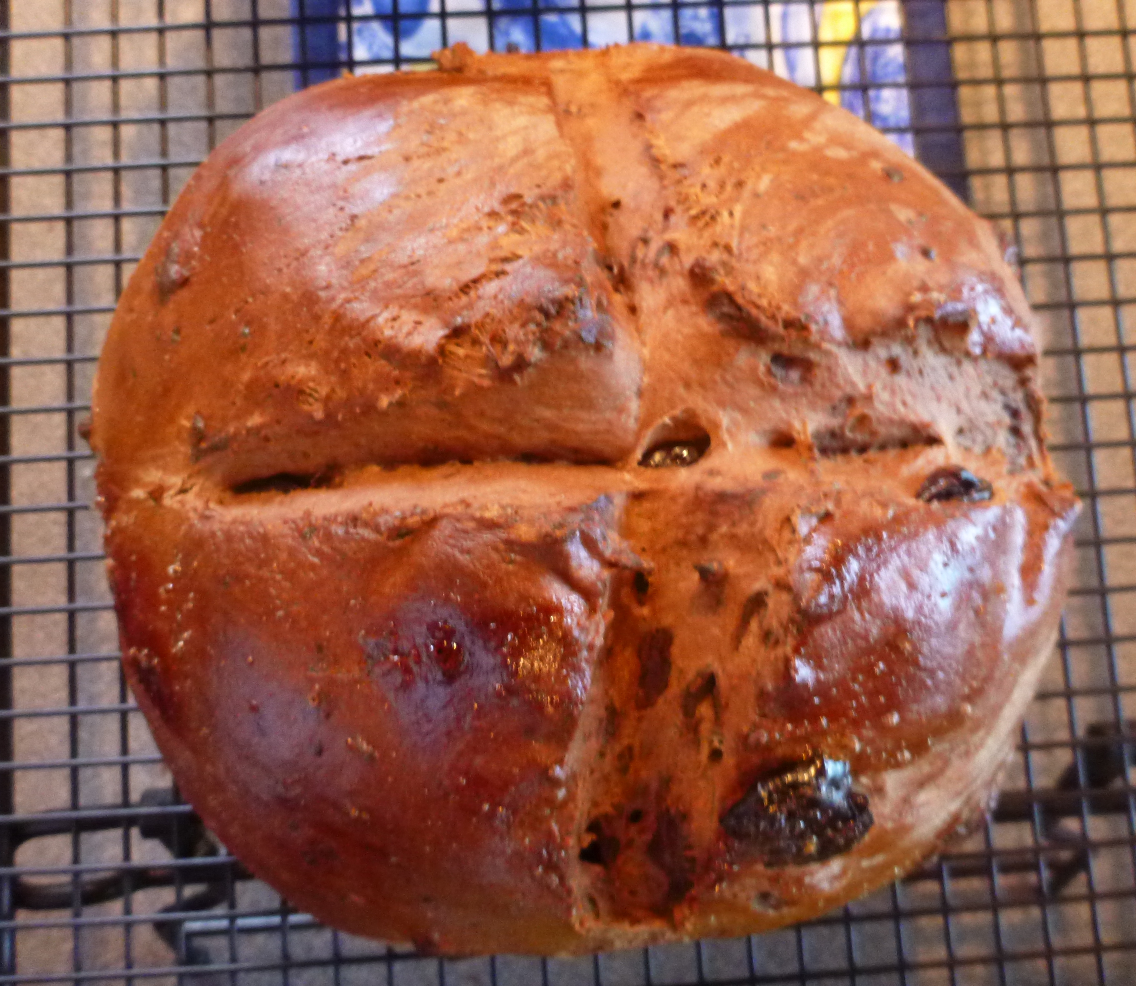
Taking depth into account, the spot at column 522, row 103 and the round bread loaf at column 575, row 502 are 9.6 cm apart.
A string stretched from the spot at column 470, row 563 to the spot at column 514, row 758 would measure 4.0 cm.
By my estimate, the round bread loaf at column 575, row 502 is 25.7 cm from the camera.
The estimated depth of the spot at column 514, row 758 from the camera is 25.2 cm.
From where the picture was taken, the spot at column 641, row 716 is about 26.5 cm away.
